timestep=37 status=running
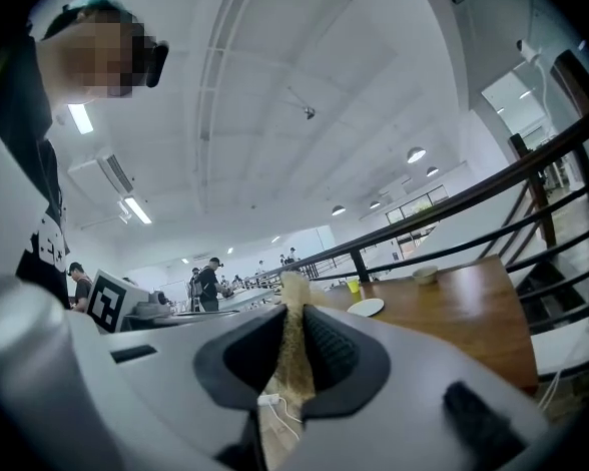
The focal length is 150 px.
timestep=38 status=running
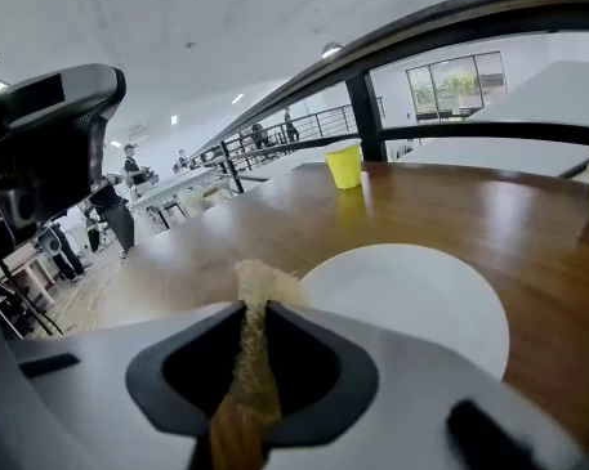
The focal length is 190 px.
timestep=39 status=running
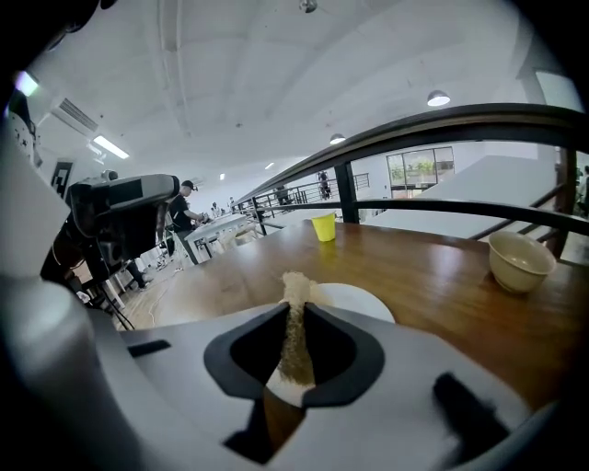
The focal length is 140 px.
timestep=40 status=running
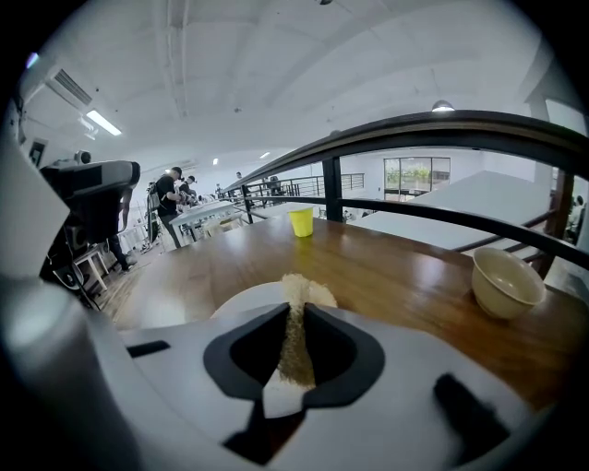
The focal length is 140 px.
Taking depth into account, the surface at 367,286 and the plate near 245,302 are 0.5 feet apart.
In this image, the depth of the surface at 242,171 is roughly 13.4 feet.
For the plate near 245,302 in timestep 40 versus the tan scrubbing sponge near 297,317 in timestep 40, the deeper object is the plate.
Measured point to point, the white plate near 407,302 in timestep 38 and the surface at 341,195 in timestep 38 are 0.7 feet apart.
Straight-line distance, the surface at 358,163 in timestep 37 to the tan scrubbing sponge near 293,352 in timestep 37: 17.8 feet.
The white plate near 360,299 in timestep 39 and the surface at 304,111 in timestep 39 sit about 16.4 feet from each other.
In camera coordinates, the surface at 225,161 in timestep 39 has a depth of 11.6 feet.
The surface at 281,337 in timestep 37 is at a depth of 0.3 feet.
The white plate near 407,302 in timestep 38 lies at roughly 0.4 feet from the camera.
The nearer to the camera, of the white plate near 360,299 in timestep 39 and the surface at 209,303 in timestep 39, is the white plate near 360,299 in timestep 39.
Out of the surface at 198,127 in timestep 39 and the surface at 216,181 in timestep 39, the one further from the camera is the surface at 216,181 in timestep 39.
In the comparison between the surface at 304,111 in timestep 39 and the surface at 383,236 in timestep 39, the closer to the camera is the surface at 383,236 in timestep 39.
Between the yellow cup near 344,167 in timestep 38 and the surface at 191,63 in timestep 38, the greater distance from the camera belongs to the surface at 191,63 in timestep 38.
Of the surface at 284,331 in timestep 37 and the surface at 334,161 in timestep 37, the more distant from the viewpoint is the surface at 334,161 in timestep 37.
